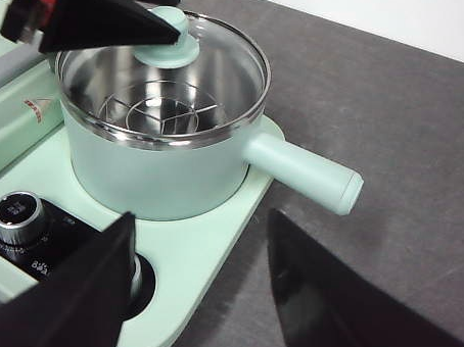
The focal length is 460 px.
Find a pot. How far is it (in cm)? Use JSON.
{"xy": [199, 145], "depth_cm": 29.9}
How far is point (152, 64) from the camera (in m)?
0.320
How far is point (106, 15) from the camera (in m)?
0.276
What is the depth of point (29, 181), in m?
0.367
